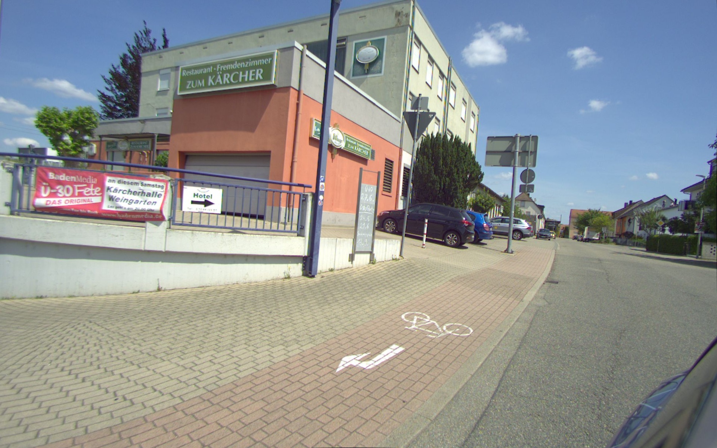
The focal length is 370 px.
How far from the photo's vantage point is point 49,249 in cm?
587

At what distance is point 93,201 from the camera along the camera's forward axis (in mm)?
5839

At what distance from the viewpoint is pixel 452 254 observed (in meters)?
11.6

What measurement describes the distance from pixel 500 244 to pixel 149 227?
15208 mm

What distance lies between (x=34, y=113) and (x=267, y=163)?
19485 mm

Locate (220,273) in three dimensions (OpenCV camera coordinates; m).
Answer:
(-2.28, 0.89, 6.36)

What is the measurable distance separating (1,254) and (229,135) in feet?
23.8

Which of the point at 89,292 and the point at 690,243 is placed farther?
the point at 690,243

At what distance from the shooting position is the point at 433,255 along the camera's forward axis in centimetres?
1066

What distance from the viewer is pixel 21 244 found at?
5.88 m

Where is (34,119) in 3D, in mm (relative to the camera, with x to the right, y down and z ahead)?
(-18906, -5706, 21930)

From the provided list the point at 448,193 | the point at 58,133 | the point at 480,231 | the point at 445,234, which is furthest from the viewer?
the point at 58,133

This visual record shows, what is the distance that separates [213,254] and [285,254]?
123 cm

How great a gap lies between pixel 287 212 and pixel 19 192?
14.1 ft

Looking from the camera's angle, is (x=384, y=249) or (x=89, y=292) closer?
(x=89, y=292)

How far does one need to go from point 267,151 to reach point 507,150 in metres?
10.0

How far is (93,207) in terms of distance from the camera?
5833 mm

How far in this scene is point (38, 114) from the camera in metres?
22.1

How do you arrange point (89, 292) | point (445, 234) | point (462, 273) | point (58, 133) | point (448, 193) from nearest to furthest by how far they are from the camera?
point (89, 292), point (462, 273), point (445, 234), point (448, 193), point (58, 133)

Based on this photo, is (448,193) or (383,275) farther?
(448,193)

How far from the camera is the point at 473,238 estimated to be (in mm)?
14230

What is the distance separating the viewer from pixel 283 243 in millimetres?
6751

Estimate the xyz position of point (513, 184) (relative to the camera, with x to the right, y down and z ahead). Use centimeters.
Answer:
(663, -142, 1539)
